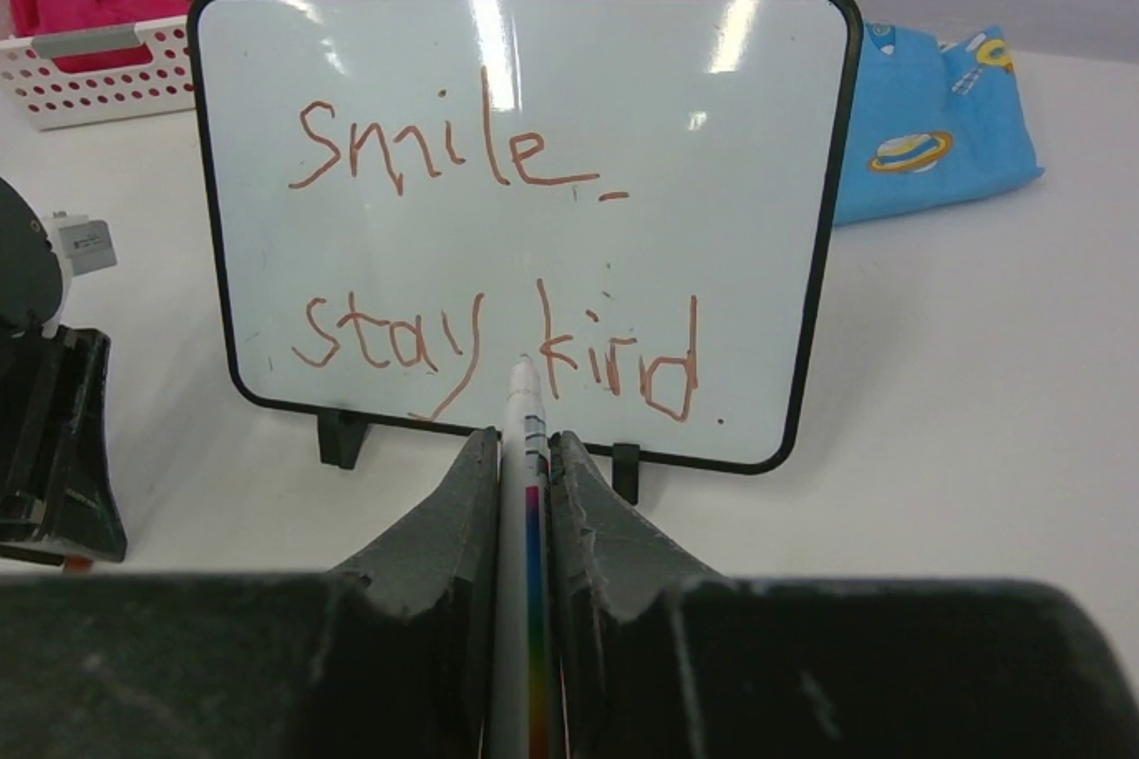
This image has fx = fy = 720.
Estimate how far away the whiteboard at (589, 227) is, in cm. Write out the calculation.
True size ≈ 29.2 cm
Opposite edges: (214, 227), (828, 227)
Apparent size = 828 - 214 = 614 px
Distance from the camera = focal length · true size / apparent size = 720 · 29.2 / 614 = 34.2 cm
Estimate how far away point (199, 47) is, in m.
0.334
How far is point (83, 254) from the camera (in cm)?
34.3
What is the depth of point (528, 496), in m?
0.121
